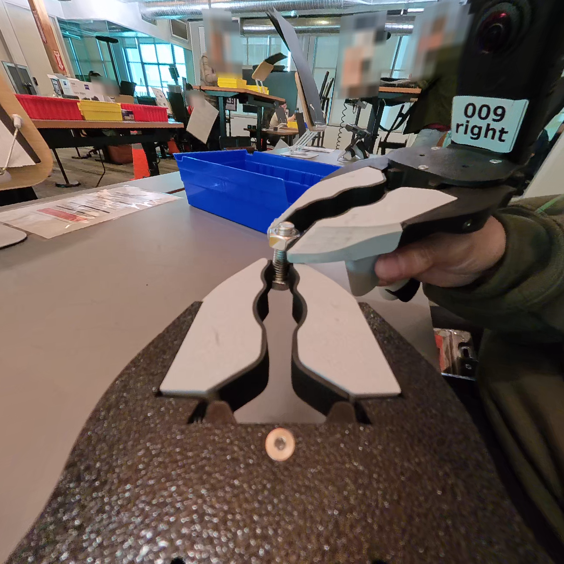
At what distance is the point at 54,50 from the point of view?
471.5 cm

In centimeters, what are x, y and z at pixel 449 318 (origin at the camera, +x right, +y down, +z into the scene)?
(23.3, 5.1, 32.9)

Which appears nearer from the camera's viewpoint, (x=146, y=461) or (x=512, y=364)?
(x=146, y=461)

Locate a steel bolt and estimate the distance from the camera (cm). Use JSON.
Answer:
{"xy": [279, 265], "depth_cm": 12.7}

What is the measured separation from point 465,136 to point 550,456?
23.5 centimetres

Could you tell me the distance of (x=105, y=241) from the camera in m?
0.368

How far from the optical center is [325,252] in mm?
116

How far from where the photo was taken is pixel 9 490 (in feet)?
0.424

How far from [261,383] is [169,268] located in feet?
0.951

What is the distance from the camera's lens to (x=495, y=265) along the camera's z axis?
0.546ft

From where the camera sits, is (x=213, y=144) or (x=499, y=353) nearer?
(x=499, y=353)

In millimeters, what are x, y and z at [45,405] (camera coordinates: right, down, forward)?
(-166, 87, 167)

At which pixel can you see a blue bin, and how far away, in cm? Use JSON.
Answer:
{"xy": [238, 189], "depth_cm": 41.6}

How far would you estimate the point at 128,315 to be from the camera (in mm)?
244

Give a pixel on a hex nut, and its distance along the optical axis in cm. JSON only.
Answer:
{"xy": [281, 237], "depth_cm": 12.2}

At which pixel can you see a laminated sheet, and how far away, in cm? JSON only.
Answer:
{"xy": [91, 204], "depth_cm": 49.6}

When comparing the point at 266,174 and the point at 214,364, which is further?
the point at 266,174

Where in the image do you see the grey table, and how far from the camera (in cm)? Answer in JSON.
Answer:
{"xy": [106, 290], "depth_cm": 27.4}

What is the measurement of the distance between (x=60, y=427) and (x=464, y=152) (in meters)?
0.325

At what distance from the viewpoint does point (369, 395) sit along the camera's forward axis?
0.062 meters

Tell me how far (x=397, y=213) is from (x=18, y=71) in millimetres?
4015

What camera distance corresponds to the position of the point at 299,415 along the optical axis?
174mm
